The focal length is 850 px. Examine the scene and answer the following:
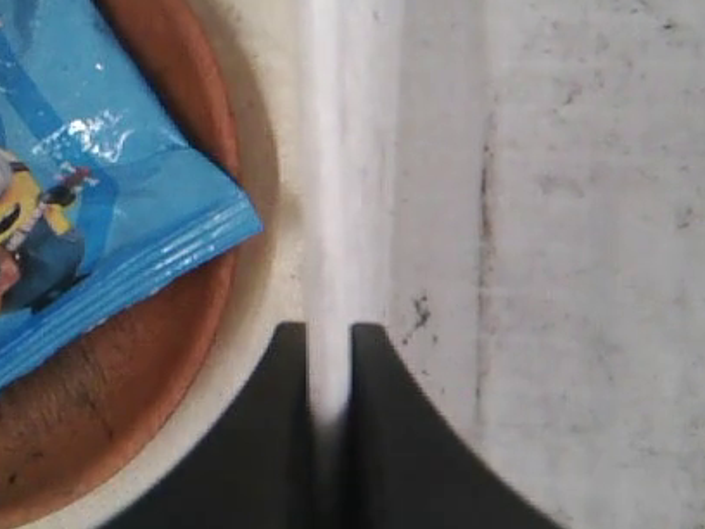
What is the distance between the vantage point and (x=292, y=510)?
0.240 feet

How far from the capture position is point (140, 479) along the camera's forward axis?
193 millimetres

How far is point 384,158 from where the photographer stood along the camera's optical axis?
174mm

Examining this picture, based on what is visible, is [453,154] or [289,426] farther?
[453,154]

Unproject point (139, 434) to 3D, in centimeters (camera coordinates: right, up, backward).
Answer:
(-4.3, -3.4, -17.5)

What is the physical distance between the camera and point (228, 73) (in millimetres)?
181

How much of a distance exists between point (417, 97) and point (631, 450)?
0.261 ft

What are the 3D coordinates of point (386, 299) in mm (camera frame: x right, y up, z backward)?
(7, -7, -176)

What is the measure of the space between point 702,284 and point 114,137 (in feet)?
0.380

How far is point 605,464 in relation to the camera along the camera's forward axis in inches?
6.80

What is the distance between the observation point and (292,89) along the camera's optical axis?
0.588 feet

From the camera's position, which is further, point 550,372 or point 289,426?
point 550,372

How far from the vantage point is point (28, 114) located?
16.1 cm

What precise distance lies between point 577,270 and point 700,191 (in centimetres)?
2.7

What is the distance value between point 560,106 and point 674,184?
26 mm

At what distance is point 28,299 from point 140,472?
0.179 feet

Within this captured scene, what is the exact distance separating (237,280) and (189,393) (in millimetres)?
27

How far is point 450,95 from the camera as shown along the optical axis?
0.172 metres

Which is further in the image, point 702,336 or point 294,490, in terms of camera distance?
point 702,336

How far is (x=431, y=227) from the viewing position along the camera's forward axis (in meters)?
0.175

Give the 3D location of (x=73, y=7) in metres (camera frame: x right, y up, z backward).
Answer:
(-0.056, 0.051, -0.164)
